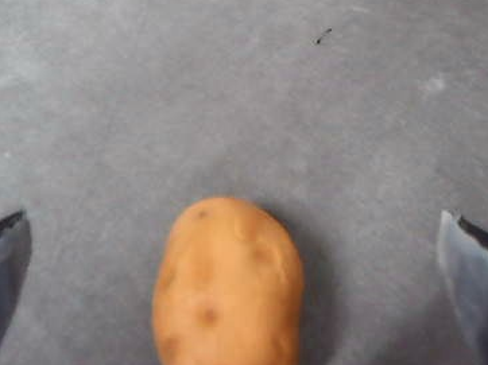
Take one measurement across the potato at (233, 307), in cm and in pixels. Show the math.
Physical size ≈ 6.2 cm
Edges: (153, 301), (301, 312)
Size in pixels = √((301 − 153)² + (312 − 301)²) = 148 px
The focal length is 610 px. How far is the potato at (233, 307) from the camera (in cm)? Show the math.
Depth = focal length × physical size / size in pixels = 610 × 6.2 / 148 = 25.6 cm
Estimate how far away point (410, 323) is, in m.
0.263
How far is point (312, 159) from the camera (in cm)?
31.7
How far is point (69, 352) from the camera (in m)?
0.280
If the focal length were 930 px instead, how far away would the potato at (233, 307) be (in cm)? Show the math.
Depth = focal length × physical size / size in pixels = 930 × 6.2 / 148 = 39.0 cm
